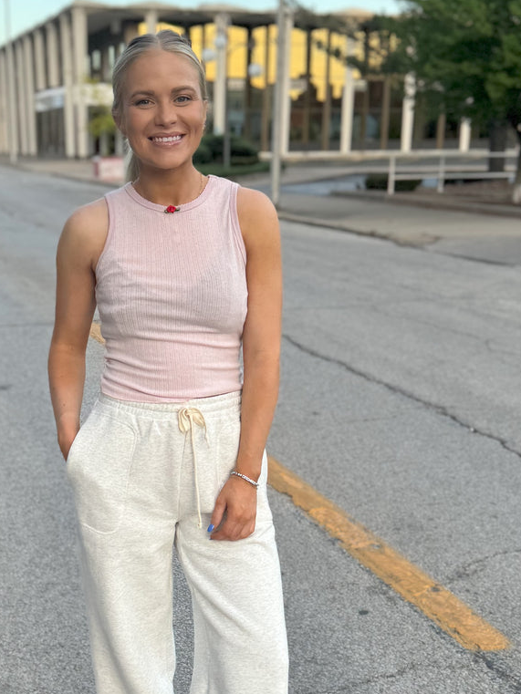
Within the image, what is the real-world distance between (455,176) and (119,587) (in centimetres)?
3033

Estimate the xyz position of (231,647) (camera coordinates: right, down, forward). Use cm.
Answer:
(-6, 62, 215)

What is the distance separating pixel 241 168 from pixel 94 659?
40003mm

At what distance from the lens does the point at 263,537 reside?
2192mm

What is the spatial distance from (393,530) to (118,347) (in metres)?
2.76

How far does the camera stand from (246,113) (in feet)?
208

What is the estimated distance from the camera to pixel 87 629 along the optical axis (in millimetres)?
3683

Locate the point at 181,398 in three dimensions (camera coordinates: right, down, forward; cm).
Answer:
(-16, 10, 217)

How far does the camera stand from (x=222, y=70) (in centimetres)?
5811

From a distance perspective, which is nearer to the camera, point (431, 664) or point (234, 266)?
point (234, 266)

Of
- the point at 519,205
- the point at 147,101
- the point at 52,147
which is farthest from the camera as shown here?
the point at 52,147

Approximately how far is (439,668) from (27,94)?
74941 mm

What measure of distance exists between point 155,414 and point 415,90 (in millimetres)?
25227

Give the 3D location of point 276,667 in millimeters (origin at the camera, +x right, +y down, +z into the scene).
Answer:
(35, 666, 2182)

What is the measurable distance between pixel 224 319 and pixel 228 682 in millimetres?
752

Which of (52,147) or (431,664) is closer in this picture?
(431,664)

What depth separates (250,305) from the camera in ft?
7.17

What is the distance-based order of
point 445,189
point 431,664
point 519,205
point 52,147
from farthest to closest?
point 52,147, point 445,189, point 519,205, point 431,664

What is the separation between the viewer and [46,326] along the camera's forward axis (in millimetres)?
9316

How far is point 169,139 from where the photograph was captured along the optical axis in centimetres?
209

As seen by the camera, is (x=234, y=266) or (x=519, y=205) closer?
(x=234, y=266)

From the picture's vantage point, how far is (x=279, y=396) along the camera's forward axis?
714cm

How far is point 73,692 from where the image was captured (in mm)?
3250
